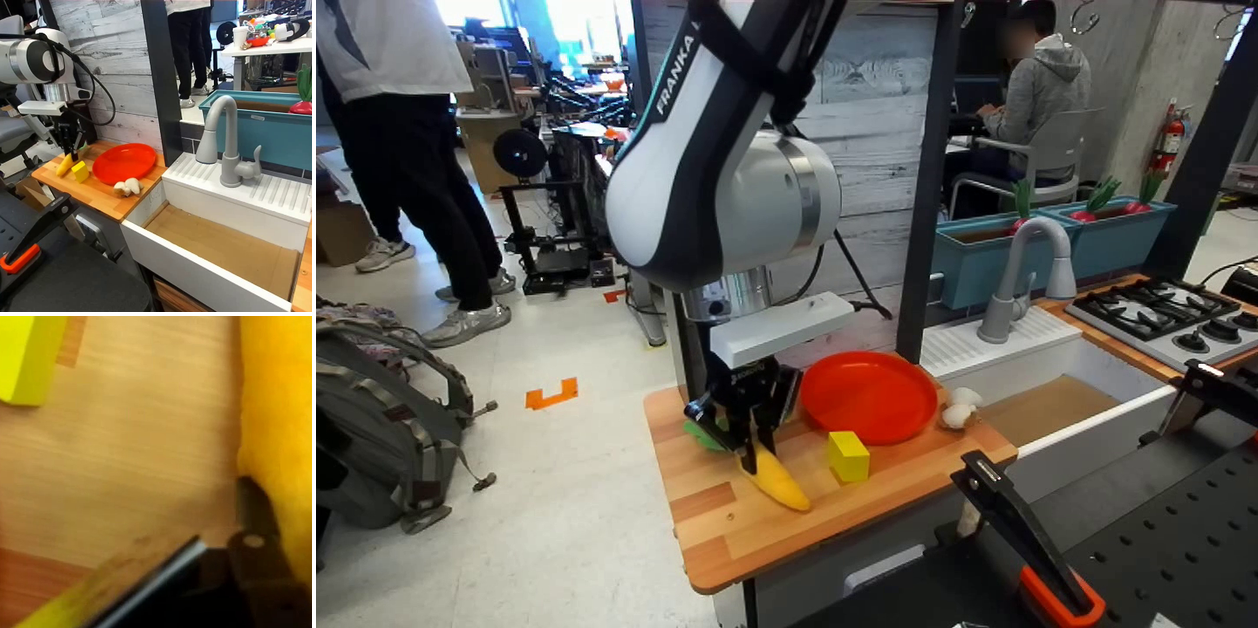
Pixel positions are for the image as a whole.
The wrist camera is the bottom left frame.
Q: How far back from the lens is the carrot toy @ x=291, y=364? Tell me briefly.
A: About 0.153 m from the camera.
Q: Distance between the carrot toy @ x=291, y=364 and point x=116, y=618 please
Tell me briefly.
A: Estimated: 0.086 m.
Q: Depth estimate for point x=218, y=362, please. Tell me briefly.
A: Maybe 0.181 m.
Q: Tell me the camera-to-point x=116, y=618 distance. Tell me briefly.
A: Somewhere near 0.102 m.
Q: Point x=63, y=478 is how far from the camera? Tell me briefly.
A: It's roughly 0.185 m from the lens.
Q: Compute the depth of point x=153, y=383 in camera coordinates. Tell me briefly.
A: It's about 0.182 m away.
